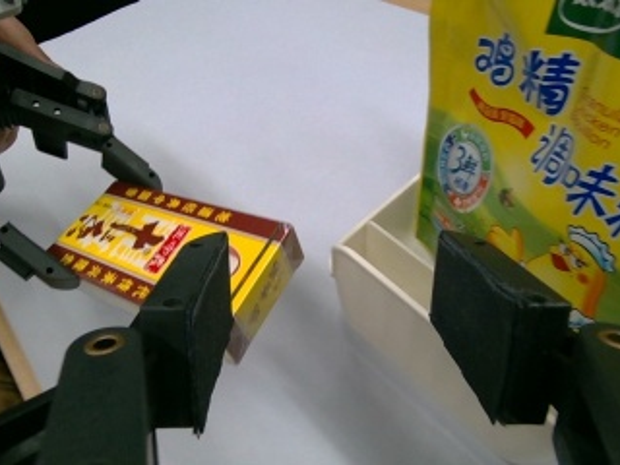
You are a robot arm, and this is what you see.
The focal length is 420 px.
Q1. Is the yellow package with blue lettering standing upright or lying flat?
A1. Upright

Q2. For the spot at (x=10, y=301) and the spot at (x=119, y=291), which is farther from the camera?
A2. The spot at (x=10, y=301).

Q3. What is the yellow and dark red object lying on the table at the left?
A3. A small packaged box

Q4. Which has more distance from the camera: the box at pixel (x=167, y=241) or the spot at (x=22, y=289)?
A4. The spot at (x=22, y=289).

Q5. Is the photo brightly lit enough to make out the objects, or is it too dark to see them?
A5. Bright enough

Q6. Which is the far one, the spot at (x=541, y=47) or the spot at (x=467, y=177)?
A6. The spot at (x=467, y=177).

